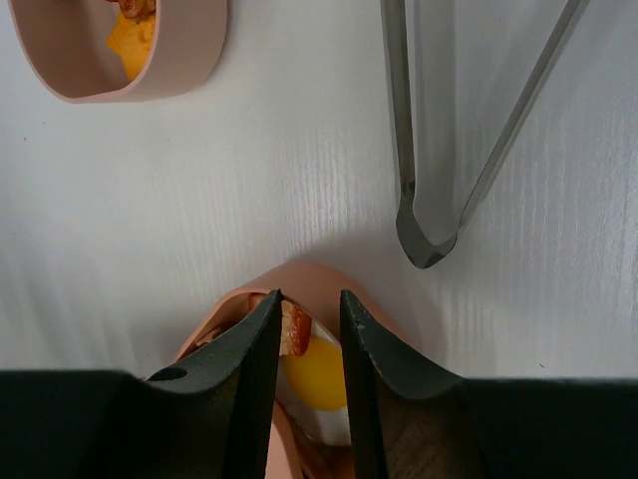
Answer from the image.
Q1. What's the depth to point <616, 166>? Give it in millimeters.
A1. ~123 mm

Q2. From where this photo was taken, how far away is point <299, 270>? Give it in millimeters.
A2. ~182 mm

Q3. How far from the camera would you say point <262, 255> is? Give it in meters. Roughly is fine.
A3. ~0.21 m

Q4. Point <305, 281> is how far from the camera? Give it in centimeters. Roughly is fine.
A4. ~17 cm

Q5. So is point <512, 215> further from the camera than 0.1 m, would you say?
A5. Yes

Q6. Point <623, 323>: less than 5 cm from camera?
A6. No

